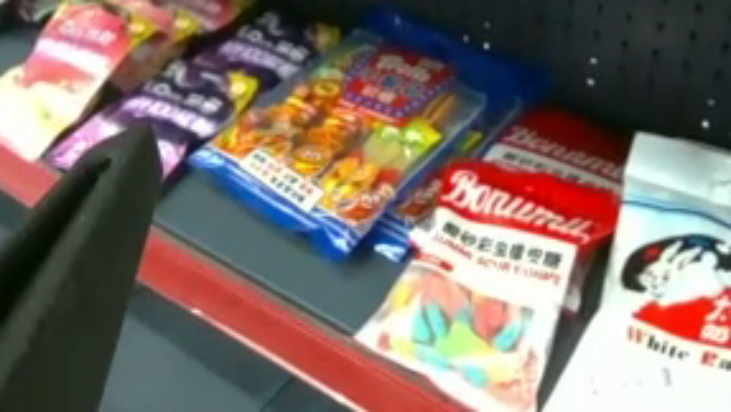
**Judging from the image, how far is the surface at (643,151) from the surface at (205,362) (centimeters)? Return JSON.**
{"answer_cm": 64.6}

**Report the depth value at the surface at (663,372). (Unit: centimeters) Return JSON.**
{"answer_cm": 47.5}

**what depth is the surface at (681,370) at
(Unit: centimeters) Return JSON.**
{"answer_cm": 47.3}

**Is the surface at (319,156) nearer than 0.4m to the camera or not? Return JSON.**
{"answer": false}

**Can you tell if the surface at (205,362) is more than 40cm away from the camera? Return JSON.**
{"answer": true}

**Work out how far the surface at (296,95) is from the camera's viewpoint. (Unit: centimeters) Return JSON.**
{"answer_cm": 68.7}

